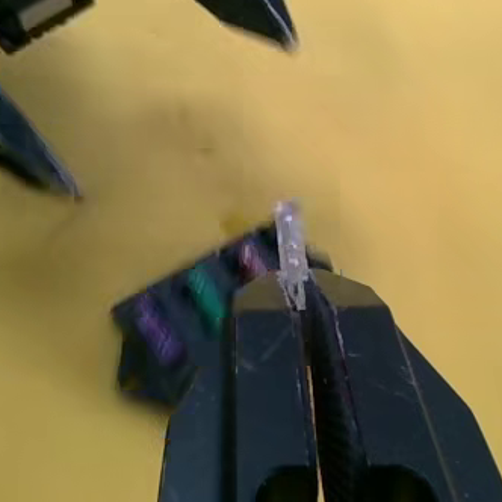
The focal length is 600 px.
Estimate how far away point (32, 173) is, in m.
0.197
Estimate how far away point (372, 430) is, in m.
0.063
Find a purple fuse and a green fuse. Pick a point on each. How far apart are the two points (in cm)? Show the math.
Purple fuse: at (158, 334), depth ~ 17.4 cm
Green fuse: at (204, 294), depth ~ 17.7 cm
Difference in the image plane ~ 1.8 cm
Depth difference = 17.7 - 17.4 = 0.3 cm
Total distance = sqrt(difference in the image plane**2 + depth difference**2) = sqrt(1.8**2 + 0.3**2) = 1.8 cm
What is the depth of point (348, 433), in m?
0.064
